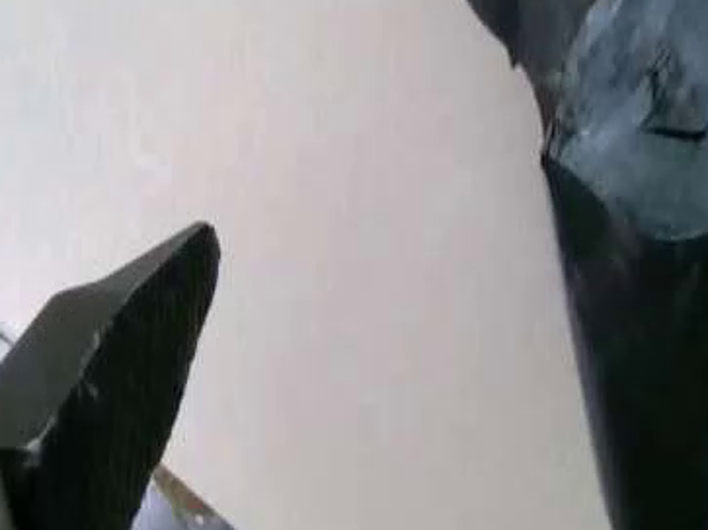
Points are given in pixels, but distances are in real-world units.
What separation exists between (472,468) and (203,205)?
0.22 meters

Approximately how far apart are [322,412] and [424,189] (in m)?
0.20

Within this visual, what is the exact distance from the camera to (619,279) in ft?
0.70

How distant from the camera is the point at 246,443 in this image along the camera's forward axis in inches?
22.66

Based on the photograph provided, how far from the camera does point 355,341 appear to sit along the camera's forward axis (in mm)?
418

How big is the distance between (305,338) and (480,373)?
133mm

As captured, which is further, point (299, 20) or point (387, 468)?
point (387, 468)

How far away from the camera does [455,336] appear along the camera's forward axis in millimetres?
363

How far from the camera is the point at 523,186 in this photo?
0.28 metres

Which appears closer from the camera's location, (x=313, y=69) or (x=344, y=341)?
(x=313, y=69)

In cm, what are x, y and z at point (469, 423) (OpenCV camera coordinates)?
(7.3, 7.5, 39.7)

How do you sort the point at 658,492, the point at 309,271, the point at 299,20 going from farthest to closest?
the point at 309,271
the point at 299,20
the point at 658,492

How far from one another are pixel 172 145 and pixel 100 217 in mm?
128

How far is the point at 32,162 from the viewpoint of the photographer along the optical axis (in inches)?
20.86

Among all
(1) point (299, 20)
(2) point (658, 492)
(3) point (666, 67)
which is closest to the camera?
(3) point (666, 67)

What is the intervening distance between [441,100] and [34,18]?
0.29 metres

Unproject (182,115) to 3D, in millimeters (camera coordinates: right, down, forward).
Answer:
(-104, -69, 396)

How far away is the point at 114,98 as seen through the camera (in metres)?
0.42

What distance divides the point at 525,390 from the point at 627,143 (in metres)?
0.19

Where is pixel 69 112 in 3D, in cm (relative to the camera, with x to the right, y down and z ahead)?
(-19.9, -8.1, 46.1)

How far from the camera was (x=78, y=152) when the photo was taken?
18.89 inches

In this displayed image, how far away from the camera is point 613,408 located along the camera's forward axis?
23.7 cm

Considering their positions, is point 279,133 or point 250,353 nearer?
point 279,133
